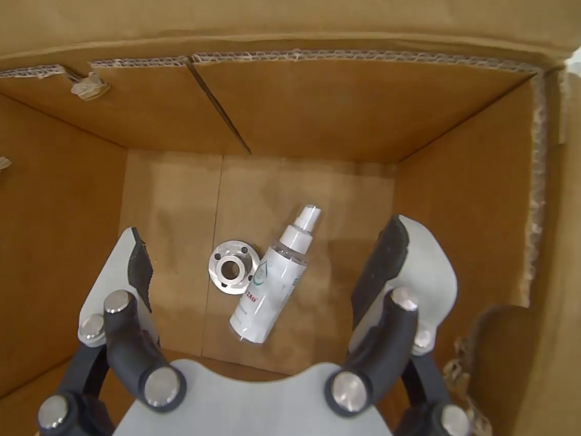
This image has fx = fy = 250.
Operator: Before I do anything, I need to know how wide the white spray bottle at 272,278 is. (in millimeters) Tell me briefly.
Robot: Approximately 37 mm.
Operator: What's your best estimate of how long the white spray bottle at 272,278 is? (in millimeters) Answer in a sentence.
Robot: It measures roughly 133 mm.
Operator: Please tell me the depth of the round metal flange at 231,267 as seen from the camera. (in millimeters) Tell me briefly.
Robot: Maybe 251 mm.
